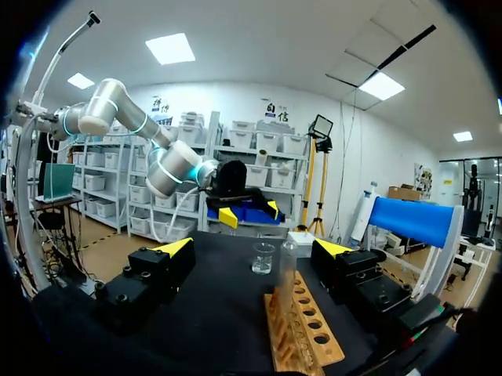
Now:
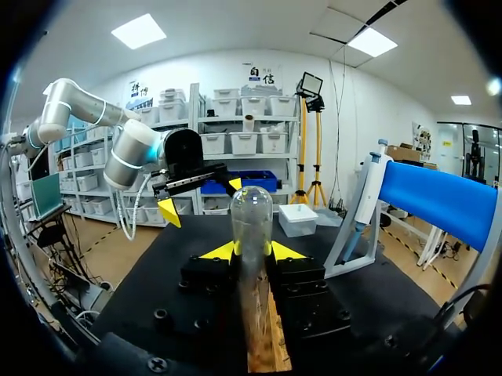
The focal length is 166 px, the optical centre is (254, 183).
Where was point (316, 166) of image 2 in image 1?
[319, 204]
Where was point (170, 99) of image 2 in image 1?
[190, 122]
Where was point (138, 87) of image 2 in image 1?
[160, 103]
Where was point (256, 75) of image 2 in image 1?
[272, 111]
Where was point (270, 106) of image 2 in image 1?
[282, 143]
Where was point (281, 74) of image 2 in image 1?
[296, 112]
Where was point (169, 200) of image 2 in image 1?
[228, 209]
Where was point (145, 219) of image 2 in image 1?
[147, 231]
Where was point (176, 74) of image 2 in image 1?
[197, 98]
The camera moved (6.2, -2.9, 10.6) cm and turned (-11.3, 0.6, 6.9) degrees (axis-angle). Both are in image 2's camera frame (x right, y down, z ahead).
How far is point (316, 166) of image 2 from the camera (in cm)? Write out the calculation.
In image 1: (319, 204)
Lens distortion: small
Without the rotation = (319, 204) rotated by (11.3, -0.6, -6.9) degrees = (317, 163)
Parallax in y = 163 - 166 = -3 px, too small to triangulate
Depth: about 188.2 cm
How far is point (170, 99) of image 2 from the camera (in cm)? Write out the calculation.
In image 1: (190, 122)
Lens distortion: too large to triangulate
Depth: about 161.0 cm
